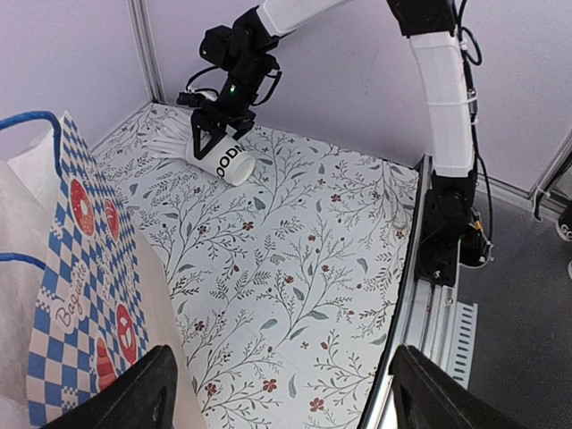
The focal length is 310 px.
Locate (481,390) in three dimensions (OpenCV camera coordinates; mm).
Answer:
(275, 250, 310)

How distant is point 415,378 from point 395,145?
2.079ft

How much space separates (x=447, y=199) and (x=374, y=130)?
30.4 centimetres

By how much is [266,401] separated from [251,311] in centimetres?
12.5

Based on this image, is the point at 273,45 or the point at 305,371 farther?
the point at 273,45

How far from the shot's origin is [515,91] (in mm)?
430

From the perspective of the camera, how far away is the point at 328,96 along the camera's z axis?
0.62 metres

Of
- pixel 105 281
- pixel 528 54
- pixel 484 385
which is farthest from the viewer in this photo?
pixel 528 54

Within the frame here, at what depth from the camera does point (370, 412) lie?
0.31 m

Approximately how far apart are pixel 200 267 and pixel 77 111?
488mm

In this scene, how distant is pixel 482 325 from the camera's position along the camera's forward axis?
14.69 inches

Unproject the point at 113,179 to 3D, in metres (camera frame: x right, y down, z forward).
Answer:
(-0.348, -0.064, 0.559)

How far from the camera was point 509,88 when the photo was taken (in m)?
0.43

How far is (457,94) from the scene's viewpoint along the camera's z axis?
294 millimetres

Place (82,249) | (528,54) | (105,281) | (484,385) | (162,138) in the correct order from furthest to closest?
(162,138) > (528,54) > (484,385) > (105,281) > (82,249)

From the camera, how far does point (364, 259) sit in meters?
0.45

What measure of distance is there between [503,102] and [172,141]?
27.46 inches

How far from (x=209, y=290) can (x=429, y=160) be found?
521 mm

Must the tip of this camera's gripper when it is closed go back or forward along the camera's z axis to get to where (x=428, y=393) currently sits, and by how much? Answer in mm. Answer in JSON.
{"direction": "back", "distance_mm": 28}

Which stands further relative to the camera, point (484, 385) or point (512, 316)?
point (512, 316)

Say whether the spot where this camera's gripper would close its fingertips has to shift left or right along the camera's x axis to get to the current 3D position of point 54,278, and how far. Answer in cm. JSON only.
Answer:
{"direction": "left", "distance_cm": 12.4}

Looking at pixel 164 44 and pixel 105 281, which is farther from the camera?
pixel 164 44

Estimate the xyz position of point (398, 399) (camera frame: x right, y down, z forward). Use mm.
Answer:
(39, 64, 85)

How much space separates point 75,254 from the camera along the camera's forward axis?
16.2cm

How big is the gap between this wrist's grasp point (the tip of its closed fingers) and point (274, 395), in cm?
29.0

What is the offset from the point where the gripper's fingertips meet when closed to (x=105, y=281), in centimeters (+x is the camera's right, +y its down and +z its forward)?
(-13.7, 0.3, 11.0)

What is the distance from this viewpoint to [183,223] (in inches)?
19.38
